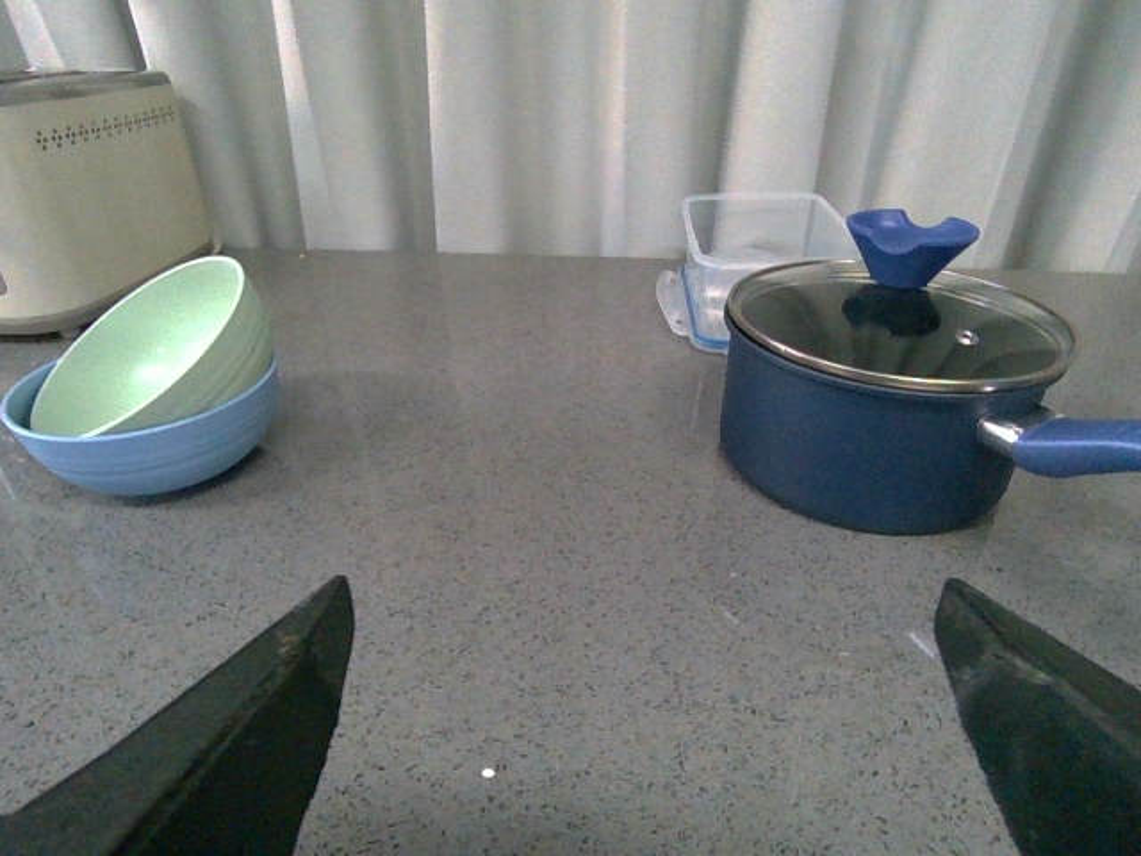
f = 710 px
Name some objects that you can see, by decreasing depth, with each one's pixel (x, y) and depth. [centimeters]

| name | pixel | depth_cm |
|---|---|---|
| clear plastic container | [730, 236] | 73.3 |
| white curtain | [564, 127] | 72.3 |
| beige toaster | [100, 191] | 58.5 |
| light green bowl | [197, 336] | 43.4 |
| blue bowl | [164, 459] | 35.0 |
| blue cooking pot | [895, 393] | 30.9 |

